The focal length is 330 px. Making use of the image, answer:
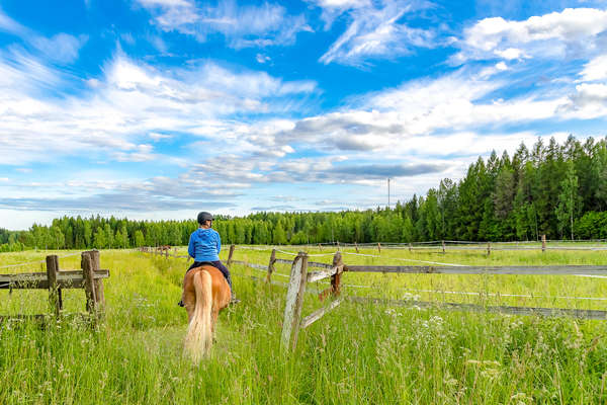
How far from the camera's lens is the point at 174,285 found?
39.3 ft

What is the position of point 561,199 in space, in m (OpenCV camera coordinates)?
(41.24, -0.40, 53.00)

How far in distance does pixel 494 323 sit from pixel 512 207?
68.7 metres

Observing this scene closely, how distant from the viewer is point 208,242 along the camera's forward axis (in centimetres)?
580

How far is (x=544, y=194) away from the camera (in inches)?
2235

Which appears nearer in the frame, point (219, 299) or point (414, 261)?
point (219, 299)

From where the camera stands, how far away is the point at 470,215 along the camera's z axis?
68688 millimetres

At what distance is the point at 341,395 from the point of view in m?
2.86

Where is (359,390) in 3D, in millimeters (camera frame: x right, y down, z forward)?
(492, 1644, 2910)

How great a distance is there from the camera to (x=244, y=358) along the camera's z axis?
3.43 meters

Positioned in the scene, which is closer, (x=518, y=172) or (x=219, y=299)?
(x=219, y=299)

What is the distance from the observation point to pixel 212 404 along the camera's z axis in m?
2.99

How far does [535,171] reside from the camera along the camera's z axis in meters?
61.0

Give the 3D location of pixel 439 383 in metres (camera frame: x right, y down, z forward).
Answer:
(1.20, 1.59, 2.92)

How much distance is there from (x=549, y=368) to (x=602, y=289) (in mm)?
8110

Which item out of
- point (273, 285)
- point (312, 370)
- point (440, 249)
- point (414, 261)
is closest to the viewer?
point (312, 370)

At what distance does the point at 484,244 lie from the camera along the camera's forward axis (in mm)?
32531

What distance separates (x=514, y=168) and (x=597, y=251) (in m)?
55.1

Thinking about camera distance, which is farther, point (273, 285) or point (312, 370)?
point (273, 285)

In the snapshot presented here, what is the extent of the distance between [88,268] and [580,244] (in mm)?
43150

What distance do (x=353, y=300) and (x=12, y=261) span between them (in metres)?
30.6

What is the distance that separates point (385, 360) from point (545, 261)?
2032cm

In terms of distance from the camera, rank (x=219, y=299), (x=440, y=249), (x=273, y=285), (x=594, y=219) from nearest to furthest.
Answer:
1. (x=219, y=299)
2. (x=273, y=285)
3. (x=440, y=249)
4. (x=594, y=219)
